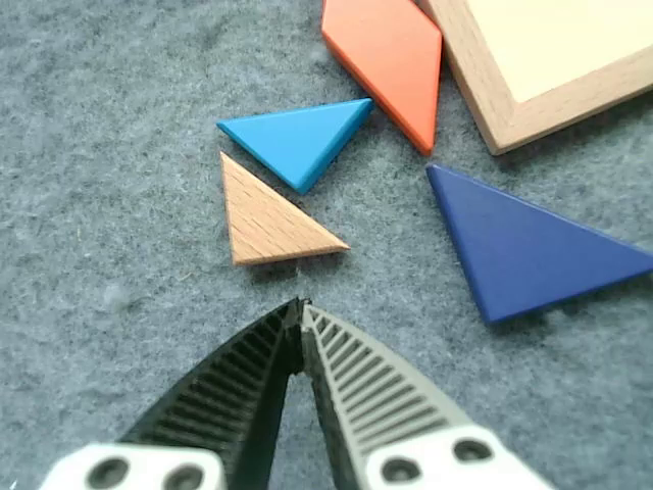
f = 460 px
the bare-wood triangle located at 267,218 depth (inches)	5.2
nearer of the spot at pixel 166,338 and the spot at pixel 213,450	spot at pixel 213,450
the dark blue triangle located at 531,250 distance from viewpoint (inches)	4.8
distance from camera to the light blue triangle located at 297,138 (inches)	5.3
